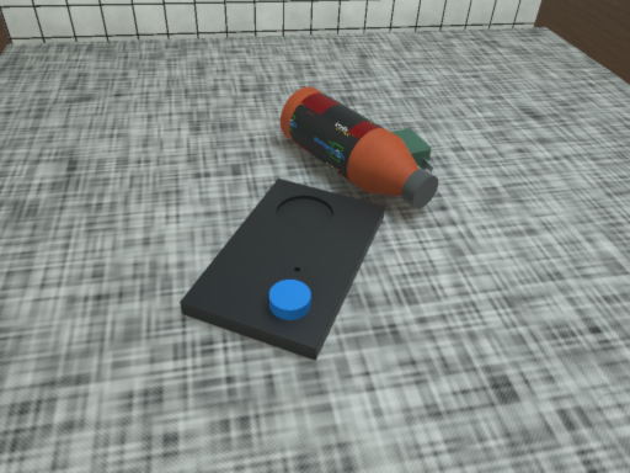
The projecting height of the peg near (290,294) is 0.9 cm.
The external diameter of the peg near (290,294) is 2.7 cm.
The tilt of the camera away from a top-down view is 49 degrees.
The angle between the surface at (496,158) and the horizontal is 0 degrees.
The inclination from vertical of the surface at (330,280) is 90 degrees.
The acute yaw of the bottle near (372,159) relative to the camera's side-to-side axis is 51 degrees.
